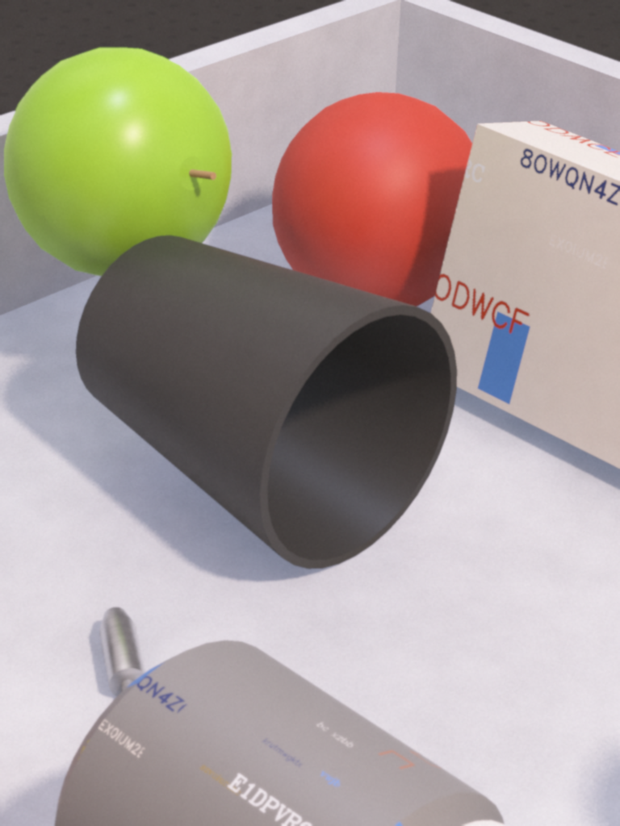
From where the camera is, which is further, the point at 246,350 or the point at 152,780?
the point at 246,350

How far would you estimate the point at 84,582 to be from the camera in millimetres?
627

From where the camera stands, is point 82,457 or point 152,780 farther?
point 82,457

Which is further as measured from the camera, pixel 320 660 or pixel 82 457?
pixel 82 457

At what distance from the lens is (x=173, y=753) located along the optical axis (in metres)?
0.46

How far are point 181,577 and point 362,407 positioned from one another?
85mm

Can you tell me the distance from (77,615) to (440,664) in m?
0.11

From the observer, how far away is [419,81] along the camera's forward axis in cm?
87.4

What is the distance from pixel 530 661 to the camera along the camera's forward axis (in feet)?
1.97

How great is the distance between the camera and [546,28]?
2.75 m

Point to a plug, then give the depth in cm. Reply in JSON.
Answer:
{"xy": [120, 649], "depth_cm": 58.3}

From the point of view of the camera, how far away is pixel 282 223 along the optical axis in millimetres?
750

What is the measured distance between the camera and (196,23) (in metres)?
2.72

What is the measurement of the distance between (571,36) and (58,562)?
7.219 ft

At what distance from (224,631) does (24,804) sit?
0.09 m

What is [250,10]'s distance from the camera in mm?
2768

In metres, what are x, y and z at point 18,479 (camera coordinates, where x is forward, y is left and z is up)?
(0.674, 0.096, -0.022)

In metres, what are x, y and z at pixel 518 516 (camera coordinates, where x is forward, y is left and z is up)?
(0.665, -0.068, -0.034)
